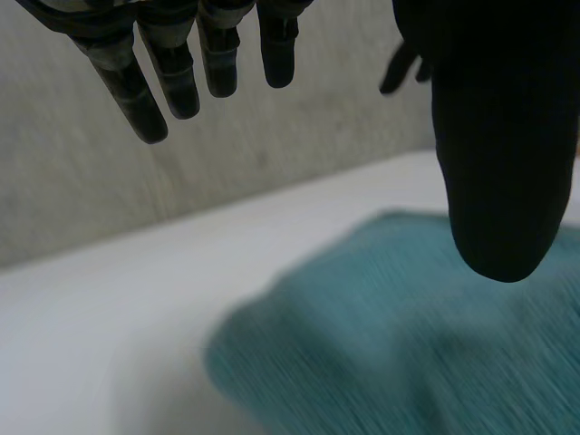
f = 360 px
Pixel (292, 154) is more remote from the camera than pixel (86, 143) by 18.5 centimetres.
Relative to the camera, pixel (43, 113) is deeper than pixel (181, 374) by 23.5 centimetres.
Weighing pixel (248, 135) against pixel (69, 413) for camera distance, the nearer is pixel (69, 413).
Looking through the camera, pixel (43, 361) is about 32.2 centimetres away.
